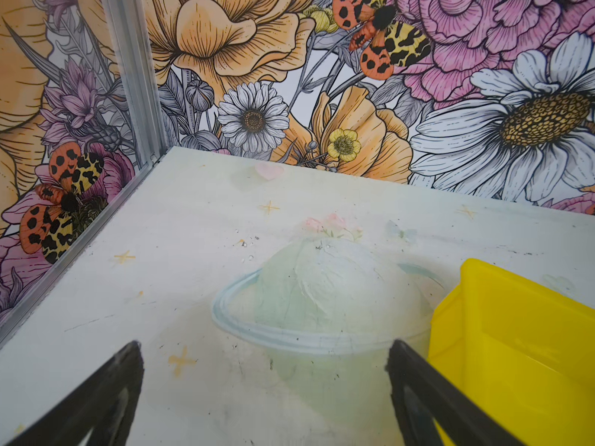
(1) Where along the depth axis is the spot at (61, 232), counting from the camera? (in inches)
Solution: About 11.7in.
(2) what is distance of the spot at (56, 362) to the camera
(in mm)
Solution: 196mm or so.
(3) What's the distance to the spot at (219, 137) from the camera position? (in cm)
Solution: Roughly 46.8cm.
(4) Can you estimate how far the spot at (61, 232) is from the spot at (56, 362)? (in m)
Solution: My estimate is 0.176m.
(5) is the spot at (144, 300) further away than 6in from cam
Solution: yes
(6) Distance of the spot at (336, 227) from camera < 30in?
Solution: yes
